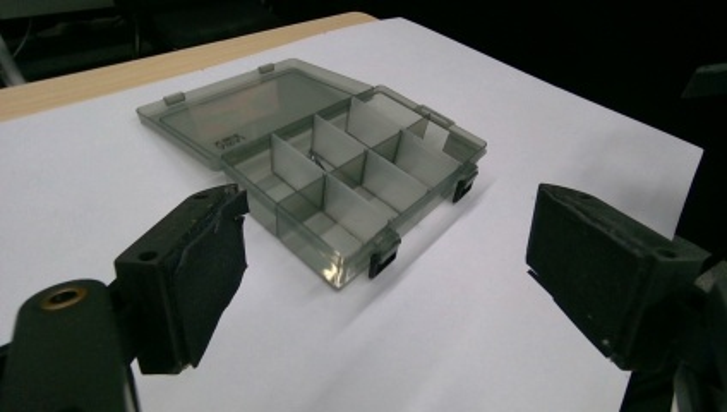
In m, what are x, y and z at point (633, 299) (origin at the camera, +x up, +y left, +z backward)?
(-0.018, -0.051, -0.070)

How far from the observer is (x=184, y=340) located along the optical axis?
72 millimetres

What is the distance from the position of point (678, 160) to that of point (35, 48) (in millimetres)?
2034

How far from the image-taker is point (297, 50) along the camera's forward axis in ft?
1.647

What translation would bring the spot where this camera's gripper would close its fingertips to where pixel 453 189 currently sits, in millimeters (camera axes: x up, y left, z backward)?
(17, -71, -223)

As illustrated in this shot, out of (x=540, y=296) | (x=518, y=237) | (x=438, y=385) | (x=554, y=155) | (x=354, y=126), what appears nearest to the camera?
(x=438, y=385)

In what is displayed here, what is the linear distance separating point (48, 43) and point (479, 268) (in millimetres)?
1954

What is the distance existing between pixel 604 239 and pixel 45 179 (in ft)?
1.170

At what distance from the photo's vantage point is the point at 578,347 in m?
0.255

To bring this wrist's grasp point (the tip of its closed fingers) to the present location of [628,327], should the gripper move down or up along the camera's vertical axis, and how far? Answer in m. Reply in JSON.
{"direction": "down", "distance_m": 0.021}

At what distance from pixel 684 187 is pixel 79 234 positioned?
0.587m

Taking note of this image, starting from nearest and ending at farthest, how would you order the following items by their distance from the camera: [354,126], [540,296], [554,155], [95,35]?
[540,296] → [354,126] → [554,155] → [95,35]

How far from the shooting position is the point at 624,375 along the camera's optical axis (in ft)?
0.807

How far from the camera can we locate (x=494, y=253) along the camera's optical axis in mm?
305

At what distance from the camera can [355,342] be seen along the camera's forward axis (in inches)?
9.13

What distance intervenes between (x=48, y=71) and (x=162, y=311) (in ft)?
5.946

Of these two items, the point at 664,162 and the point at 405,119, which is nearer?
the point at 405,119

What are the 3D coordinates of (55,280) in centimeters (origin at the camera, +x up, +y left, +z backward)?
(-4.6, 19.0, -22.7)

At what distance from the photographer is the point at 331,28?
0.618m

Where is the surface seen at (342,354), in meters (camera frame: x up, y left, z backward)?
(-0.090, 0.013, -0.225)

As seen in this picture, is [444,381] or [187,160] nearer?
[444,381]

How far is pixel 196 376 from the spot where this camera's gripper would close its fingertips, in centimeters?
16.4

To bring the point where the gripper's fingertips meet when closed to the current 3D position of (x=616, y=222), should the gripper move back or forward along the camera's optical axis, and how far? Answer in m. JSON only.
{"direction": "back", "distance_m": 0.033}

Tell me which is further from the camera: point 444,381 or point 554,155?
point 554,155

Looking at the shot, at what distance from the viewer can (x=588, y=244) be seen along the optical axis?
8.0 centimetres

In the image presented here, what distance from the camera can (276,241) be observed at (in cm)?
27.7

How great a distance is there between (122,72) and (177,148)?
17.9 centimetres
